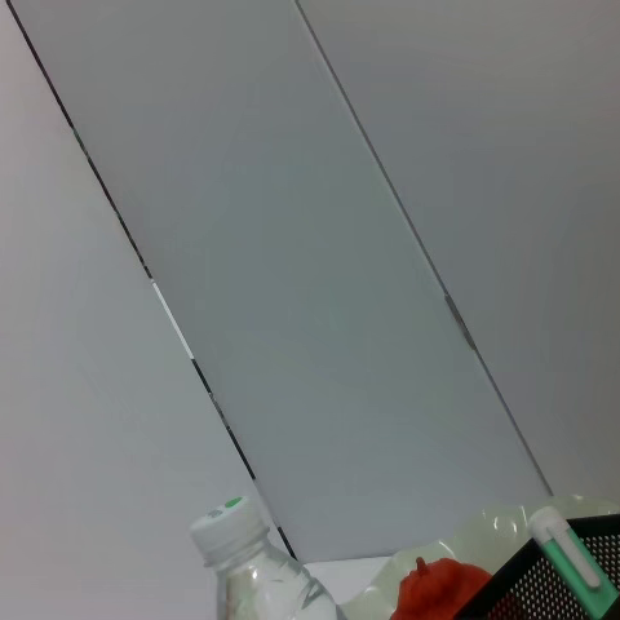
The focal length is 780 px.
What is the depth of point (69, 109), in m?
0.911
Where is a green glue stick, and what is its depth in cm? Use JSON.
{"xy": [566, 552], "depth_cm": 32.1}
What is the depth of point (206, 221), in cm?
80.3
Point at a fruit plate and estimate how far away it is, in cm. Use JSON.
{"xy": [488, 539], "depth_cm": 56.7}
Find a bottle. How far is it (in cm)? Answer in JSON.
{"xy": [261, 584], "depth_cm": 35.1}
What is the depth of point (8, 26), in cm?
91.0
